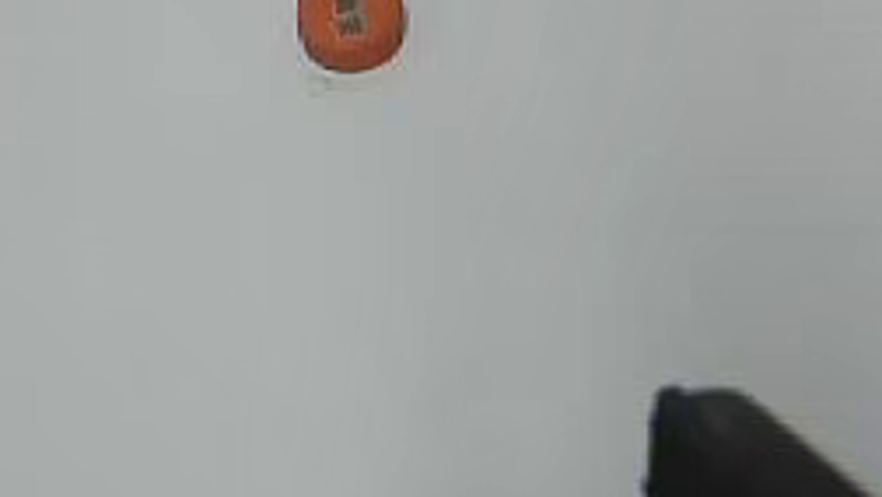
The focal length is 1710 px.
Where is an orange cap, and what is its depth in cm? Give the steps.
Position in the image: (355, 5)
Opposite edges: (299, 19), (404, 19)
Size in pixels = 404 − 299 = 105 px
Actual size ≈ 2.8 cm
Distance from the camera = focal length × actual size ÷ size in pixels = 1710 × 2.8 ÷ 105 = 45.6 cm
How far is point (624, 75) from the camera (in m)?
0.45
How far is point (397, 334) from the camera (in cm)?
42.4
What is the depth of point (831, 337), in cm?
40.5
